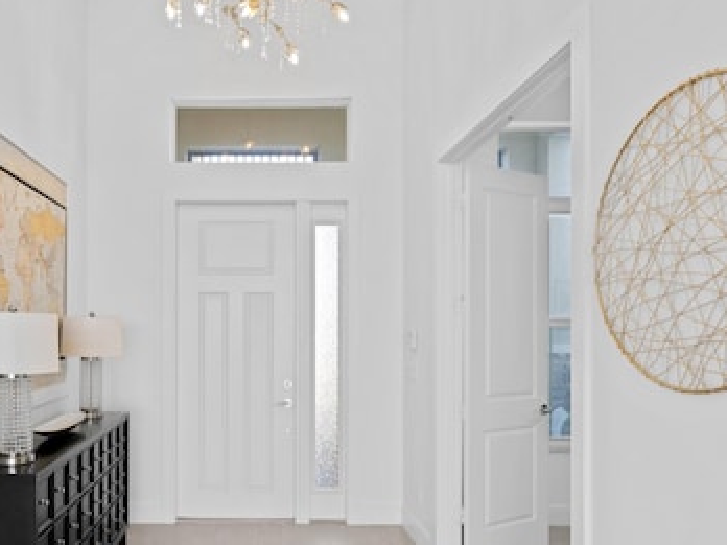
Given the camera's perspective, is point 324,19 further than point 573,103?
Yes

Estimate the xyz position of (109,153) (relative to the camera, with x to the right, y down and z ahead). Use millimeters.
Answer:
(-1859, -876, 5755)

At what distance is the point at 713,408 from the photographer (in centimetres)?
208

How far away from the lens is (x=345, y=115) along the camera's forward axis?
616 cm

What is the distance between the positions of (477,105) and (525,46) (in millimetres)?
721

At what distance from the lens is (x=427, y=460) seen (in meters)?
5.08

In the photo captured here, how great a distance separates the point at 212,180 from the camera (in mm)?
5793

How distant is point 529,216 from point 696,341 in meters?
3.09

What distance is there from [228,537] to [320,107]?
3158 millimetres

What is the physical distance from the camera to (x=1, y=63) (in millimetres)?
3768

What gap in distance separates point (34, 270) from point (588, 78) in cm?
298

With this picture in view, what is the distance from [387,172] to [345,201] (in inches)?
14.4

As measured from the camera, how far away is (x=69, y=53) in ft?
17.1

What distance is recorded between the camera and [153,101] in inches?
229

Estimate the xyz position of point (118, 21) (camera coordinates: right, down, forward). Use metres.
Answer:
(-1.80, -1.84, 5.80)

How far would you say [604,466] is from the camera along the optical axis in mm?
2606

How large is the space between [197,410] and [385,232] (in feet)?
6.16

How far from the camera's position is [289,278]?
584cm

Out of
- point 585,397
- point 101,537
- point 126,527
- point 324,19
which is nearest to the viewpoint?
point 585,397

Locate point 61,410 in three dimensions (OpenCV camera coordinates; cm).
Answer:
(-192, 88, 490)

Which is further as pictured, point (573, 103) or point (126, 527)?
point (126, 527)

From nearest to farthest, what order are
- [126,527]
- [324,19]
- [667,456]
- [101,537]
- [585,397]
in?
[667,456] < [585,397] < [101,537] < [126,527] < [324,19]

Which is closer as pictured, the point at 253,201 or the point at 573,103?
the point at 573,103
